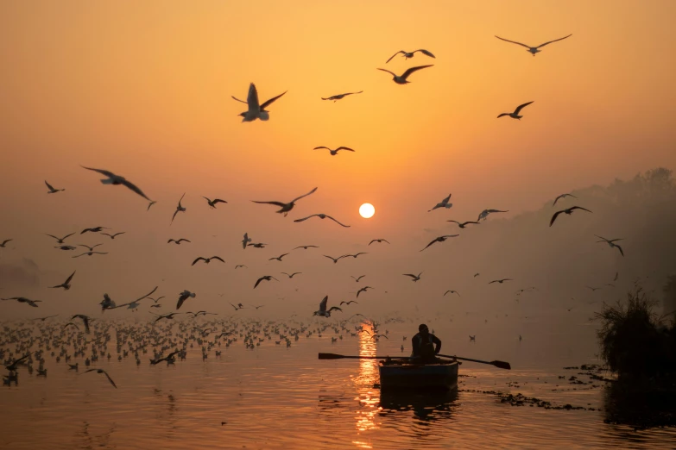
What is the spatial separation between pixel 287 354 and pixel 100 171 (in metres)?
45.7

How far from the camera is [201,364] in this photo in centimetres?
5659

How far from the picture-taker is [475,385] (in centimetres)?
4534

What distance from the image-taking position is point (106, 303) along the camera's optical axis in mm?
41094

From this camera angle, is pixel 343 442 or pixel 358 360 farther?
pixel 358 360

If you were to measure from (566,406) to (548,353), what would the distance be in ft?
104

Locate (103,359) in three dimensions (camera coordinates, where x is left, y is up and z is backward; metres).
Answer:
(16.95, -9.75, -58.47)

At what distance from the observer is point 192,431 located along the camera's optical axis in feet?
104

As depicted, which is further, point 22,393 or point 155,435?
point 22,393

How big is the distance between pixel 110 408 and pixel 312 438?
11.6 meters

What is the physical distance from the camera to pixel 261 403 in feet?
127

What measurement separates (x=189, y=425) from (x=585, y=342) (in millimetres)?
56180

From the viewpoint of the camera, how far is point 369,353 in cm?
6844

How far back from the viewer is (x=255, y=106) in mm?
26484

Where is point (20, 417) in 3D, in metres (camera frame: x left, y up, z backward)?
(13.53, -8.22, -34.50)

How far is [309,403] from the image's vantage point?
3878cm

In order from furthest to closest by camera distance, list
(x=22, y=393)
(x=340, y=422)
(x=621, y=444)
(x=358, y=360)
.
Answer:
(x=358, y=360) > (x=22, y=393) > (x=340, y=422) > (x=621, y=444)

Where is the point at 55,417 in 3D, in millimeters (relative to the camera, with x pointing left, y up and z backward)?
(12058, -8242, -34594)

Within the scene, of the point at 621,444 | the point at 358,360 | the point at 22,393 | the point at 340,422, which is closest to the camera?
the point at 621,444

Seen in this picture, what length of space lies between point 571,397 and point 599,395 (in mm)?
1411

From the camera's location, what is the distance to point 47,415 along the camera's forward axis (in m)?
35.2

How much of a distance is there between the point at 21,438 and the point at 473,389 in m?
23.4

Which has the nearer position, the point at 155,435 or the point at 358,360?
the point at 155,435
